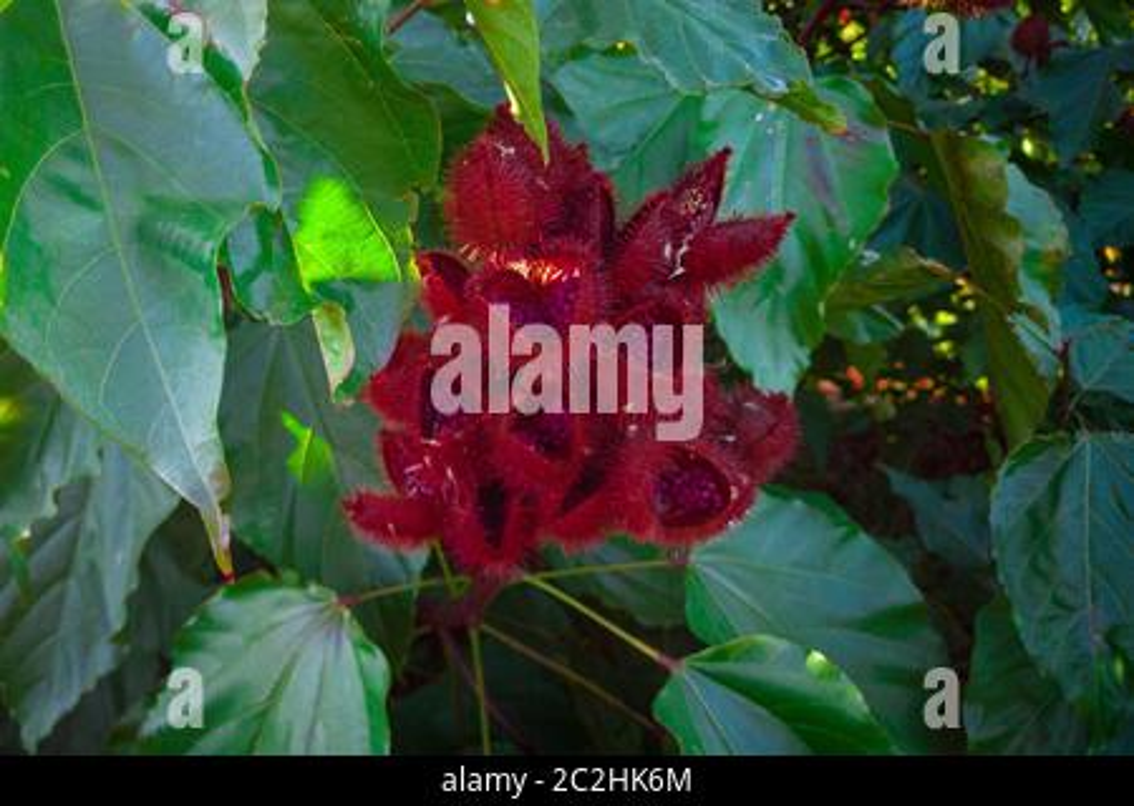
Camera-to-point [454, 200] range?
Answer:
Approx. 21.4 inches
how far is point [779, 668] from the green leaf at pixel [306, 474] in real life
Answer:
Approx. 6.2 inches
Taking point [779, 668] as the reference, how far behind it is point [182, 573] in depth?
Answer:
Approx. 6.4 inches
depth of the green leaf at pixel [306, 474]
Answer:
Approx. 25.9 inches
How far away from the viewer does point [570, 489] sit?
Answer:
Approx. 21.2 inches
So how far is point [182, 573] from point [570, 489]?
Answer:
Approx. 11.7 inches
